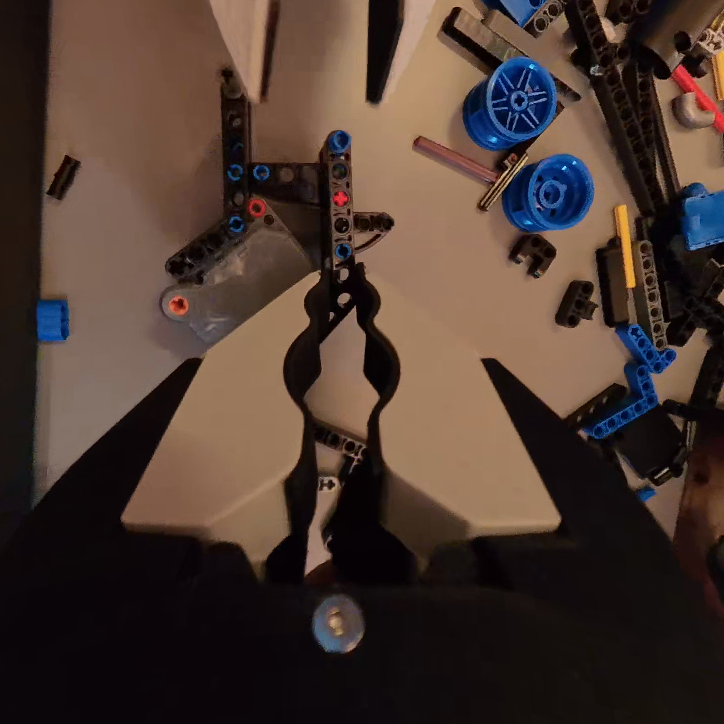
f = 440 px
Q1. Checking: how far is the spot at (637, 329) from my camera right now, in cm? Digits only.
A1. 21.9

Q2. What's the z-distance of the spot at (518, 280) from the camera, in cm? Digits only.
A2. 20.7

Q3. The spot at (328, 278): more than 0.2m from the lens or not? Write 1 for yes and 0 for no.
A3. 0

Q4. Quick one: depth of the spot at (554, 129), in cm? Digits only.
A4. 19.4

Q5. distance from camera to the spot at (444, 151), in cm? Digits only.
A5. 17.9

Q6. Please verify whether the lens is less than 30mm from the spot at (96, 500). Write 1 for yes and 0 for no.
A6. 0

